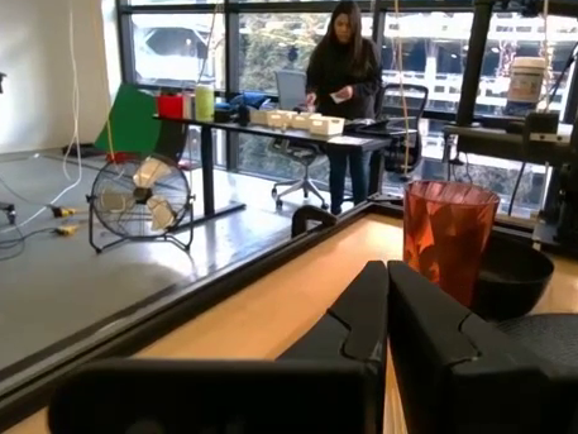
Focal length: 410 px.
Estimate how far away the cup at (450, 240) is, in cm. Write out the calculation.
Physical size ≈ 7.6 cm
Edges: (405, 228), (483, 249)
Apparent size = √((483 - 405)² + (249 - 228)²) = 81 px
Distance from the camera = focal length × physical size / apparent size = 410 × 7.6 / 81 = 38.5 cm
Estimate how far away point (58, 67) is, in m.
4.260
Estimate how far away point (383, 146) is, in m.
2.378
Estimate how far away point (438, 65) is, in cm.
334.9
